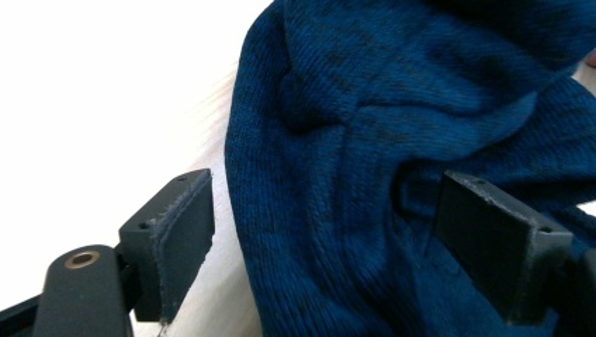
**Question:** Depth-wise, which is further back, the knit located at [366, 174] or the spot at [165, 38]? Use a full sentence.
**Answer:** Between the knit located at [366, 174] and the spot at [165, 38], the more distant from the lens is the spot at [165, 38].

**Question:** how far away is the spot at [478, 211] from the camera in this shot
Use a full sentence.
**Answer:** From the lens, the spot at [478, 211] is about 8.0 cm away.

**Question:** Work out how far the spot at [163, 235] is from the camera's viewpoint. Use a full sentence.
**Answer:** Along the camera's viewing axis, the spot at [163, 235] is 6.8 cm out.

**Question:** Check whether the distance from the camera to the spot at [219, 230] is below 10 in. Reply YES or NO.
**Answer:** YES.

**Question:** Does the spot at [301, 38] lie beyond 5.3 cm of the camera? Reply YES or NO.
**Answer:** YES.

